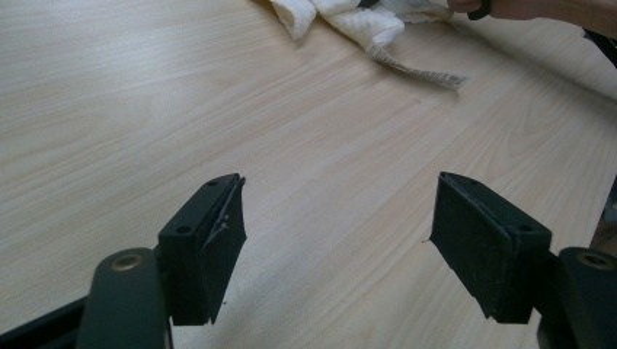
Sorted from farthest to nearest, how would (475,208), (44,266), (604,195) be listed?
(604,195)
(44,266)
(475,208)

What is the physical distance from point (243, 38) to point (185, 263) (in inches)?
9.11

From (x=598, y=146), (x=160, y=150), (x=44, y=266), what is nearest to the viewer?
(x=44, y=266)

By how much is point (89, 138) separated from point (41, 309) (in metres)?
0.089

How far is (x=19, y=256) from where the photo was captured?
0.437 feet

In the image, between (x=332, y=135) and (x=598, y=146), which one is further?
(x=598, y=146)

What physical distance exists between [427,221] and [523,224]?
12.4cm

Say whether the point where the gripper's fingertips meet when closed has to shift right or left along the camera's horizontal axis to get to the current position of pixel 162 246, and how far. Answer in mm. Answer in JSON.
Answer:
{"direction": "left", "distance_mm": 41}

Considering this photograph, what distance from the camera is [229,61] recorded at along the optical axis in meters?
0.236

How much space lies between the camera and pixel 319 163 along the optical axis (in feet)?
0.649

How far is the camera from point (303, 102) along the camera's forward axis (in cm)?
22.8

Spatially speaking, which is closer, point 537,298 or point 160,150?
point 537,298

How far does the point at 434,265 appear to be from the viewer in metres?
0.173

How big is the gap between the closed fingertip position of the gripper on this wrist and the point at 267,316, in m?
0.068

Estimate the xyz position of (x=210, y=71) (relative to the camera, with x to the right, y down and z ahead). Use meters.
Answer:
(-0.070, -0.073, 0.225)

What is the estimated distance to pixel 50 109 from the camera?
0.584 ft

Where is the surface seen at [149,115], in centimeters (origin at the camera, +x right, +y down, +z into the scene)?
(-9.7, -3.6, 19.1)

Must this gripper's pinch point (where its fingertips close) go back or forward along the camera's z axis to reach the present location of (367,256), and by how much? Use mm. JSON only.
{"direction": "forward", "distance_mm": 54}

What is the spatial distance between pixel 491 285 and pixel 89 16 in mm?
297

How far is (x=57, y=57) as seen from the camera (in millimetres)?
202

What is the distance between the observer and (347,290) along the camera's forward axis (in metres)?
0.155

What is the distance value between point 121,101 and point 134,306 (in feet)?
0.576

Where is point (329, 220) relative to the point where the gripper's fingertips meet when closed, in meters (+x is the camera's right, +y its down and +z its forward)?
(0.002, 0.018, 0.062)

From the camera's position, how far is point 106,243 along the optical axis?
143 millimetres

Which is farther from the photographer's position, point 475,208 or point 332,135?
point 332,135

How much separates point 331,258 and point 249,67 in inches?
6.10

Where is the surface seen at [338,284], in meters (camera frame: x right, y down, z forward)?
(0.015, 0.054, 0.155)
